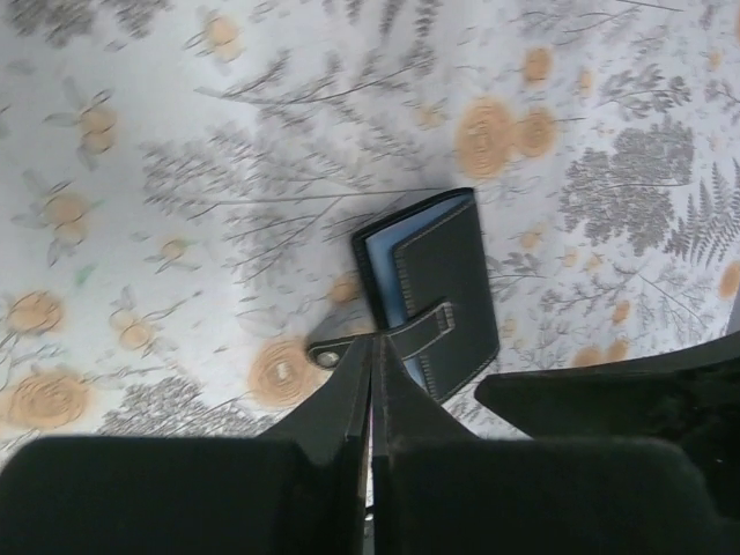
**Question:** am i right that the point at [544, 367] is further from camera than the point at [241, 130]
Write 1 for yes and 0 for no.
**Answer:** 1

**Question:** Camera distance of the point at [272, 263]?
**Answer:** approx. 24.5 centimetres

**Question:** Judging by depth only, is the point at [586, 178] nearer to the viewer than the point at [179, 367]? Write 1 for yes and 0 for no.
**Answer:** 0

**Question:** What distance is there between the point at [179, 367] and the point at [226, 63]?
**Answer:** approx. 13.8 centimetres

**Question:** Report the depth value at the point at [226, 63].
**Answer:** approx. 21.0 centimetres

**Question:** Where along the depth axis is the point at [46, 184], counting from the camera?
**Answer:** approx. 19.1 centimetres

